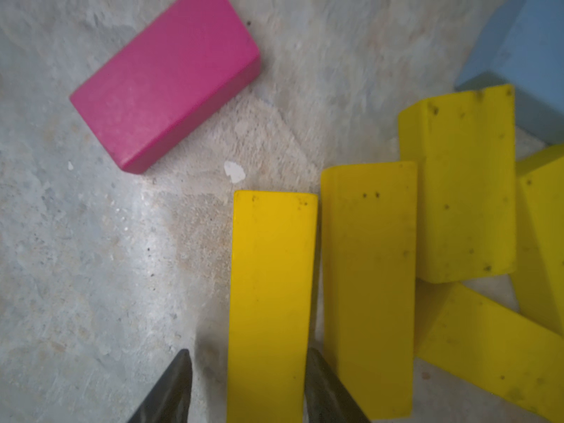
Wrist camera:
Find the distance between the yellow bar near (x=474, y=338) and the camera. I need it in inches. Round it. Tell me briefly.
Maybe 3 inches.
